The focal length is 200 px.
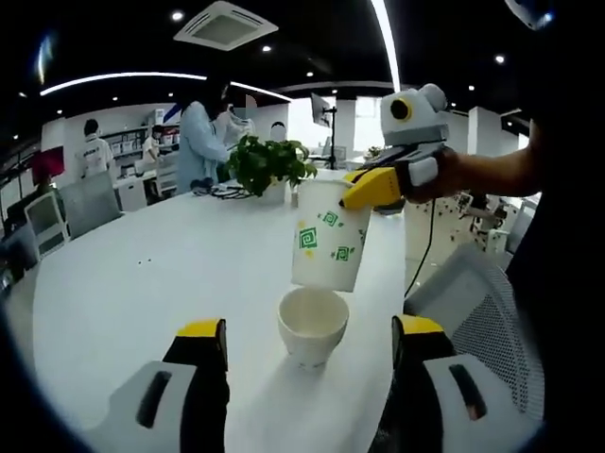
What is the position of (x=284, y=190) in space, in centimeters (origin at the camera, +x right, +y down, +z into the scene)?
(-10.4, -16.1, 88.3)

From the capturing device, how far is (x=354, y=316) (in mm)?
316

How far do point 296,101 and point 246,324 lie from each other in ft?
21.658

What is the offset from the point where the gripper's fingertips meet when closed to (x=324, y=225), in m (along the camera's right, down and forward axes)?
(0.016, -0.051, 0.027)

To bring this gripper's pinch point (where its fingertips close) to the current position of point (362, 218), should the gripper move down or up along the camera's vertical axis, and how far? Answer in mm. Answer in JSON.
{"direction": "up", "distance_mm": 57}

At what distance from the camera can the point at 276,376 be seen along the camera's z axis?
20.9 centimetres

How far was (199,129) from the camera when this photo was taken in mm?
1002

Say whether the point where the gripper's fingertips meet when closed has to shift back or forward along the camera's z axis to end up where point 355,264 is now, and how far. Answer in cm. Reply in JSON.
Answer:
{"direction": "forward", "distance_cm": 3.4}

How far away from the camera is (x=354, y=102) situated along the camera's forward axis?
4.999 m

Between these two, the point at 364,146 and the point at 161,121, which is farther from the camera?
the point at 364,146

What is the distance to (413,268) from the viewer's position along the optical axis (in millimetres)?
1768

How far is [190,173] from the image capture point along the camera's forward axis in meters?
1.160

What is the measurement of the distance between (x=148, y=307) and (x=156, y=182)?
278.6 centimetres

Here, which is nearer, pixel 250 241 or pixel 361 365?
pixel 361 365

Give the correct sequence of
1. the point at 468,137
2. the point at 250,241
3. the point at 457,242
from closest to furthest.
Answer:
the point at 250,241, the point at 457,242, the point at 468,137

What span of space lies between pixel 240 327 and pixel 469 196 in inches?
108.70

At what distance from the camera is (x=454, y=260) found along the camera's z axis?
269mm

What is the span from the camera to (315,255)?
0.500 feet

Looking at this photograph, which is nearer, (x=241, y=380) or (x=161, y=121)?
(x=241, y=380)

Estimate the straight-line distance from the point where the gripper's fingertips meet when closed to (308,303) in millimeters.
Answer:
107

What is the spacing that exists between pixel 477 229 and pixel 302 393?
350.6cm

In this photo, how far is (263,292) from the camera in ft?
1.206

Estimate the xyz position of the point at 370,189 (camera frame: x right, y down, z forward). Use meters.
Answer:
(0.048, -0.028, 0.146)

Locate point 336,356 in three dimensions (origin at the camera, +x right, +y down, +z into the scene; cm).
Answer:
(4.2, 18.9, 24.3)

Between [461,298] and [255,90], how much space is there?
19.099ft

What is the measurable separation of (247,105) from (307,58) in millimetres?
3087

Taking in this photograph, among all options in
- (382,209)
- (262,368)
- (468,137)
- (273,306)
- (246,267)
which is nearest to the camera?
(262,368)
